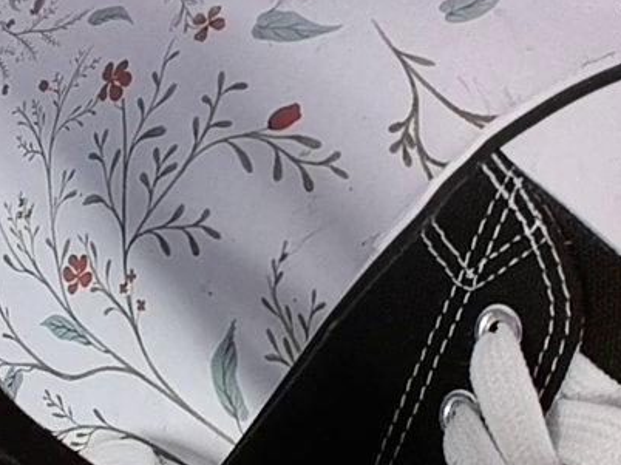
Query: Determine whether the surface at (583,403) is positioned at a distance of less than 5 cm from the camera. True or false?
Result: false
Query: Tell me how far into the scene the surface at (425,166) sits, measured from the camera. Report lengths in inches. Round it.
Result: approximately 5 in
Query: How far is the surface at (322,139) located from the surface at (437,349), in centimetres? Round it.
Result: approximately 8 cm
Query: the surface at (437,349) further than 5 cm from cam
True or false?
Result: true
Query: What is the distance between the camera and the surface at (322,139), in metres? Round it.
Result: approximately 0.15 m
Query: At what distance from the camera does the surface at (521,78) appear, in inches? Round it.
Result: approximately 5 in
